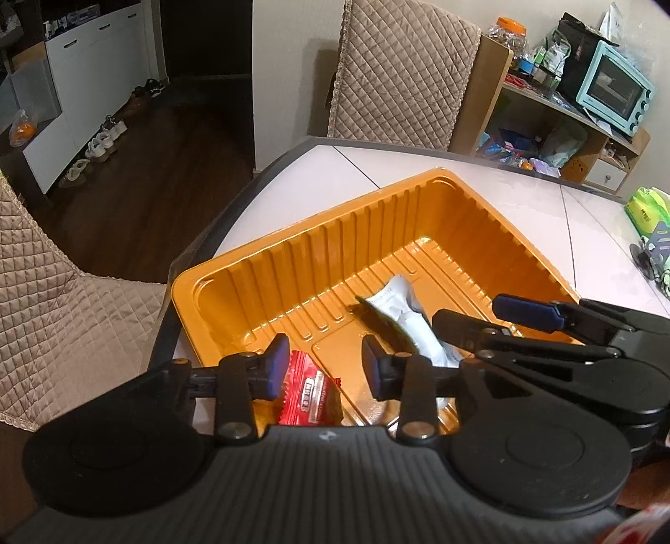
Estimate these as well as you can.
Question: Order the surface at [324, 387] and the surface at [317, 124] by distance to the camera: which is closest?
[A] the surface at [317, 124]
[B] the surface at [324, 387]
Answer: B

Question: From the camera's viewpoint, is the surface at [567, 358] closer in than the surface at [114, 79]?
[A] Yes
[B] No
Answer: A

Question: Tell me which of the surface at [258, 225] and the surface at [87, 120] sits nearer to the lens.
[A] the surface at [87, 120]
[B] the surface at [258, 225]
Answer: B

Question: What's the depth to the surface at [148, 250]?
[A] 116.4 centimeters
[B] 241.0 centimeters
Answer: A

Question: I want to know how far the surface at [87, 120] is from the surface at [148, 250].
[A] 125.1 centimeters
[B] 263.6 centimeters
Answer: A

